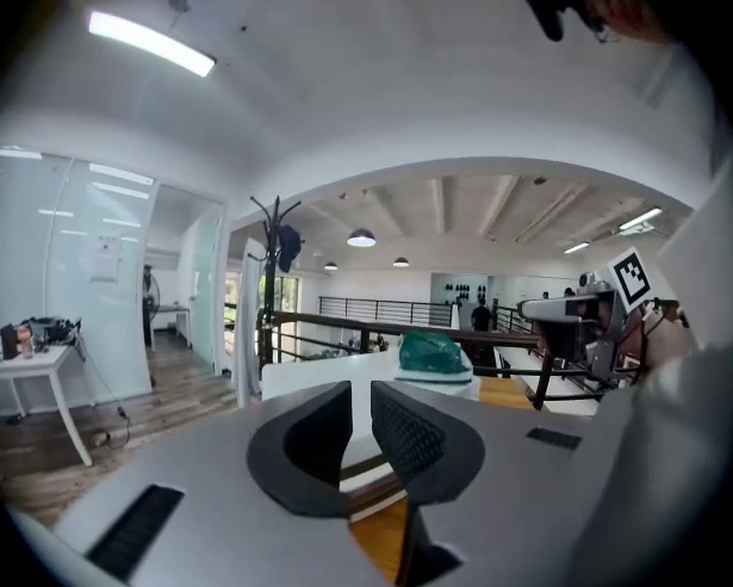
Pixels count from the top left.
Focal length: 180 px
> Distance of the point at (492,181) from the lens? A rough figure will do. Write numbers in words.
Ten feet.
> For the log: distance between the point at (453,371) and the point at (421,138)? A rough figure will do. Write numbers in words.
Five feet.
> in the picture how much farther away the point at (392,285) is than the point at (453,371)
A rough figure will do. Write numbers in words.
Twenty feet.
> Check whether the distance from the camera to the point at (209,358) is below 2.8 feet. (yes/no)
No.
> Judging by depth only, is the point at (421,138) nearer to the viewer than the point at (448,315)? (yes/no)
Yes.
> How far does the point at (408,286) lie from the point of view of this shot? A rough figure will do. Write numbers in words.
Twenty-one feet.
